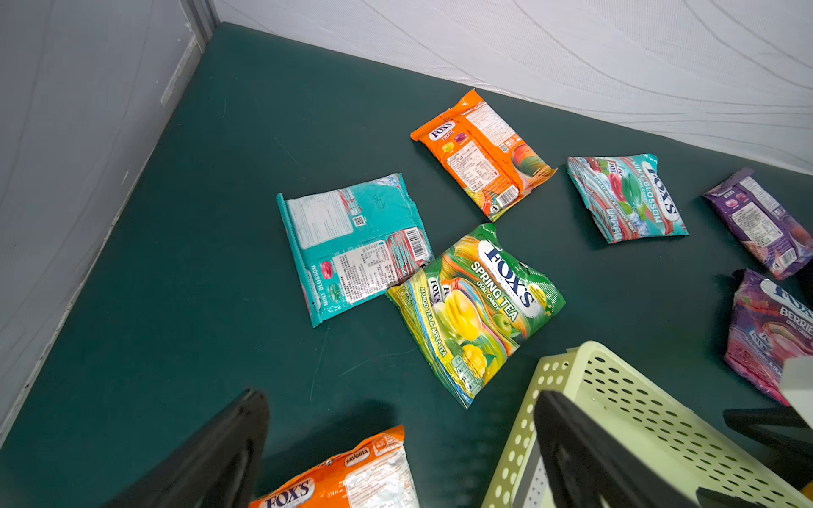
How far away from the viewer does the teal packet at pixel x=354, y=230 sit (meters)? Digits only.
0.312
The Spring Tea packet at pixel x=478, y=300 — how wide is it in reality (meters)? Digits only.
0.152
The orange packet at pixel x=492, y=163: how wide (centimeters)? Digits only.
16.2
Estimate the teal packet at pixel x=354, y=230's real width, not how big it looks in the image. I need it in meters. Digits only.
0.149
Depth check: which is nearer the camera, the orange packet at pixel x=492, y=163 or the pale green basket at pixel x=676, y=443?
pale green basket
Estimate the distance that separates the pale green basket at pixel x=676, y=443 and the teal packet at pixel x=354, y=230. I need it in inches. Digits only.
14.2
